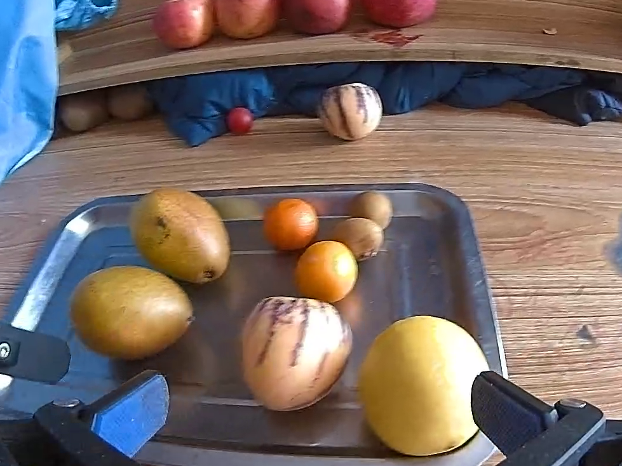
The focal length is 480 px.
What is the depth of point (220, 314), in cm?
27.0
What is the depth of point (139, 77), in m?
0.415
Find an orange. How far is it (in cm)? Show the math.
Location: (326, 268)
Endpoints: (297, 264), (355, 277)
Span in pixels = √((355 − 297)² + (277 − 264)²) = 59 px
True span ≈ 3.2 cm
Depth = focal length × true span / span in pixels = 480 × 3.2 / 59 = 26.0 cm
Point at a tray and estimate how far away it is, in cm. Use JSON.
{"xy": [428, 266], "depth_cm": 28.2}
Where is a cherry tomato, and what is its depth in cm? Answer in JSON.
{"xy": [237, 120], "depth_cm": 41.4}
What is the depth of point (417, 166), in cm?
35.8
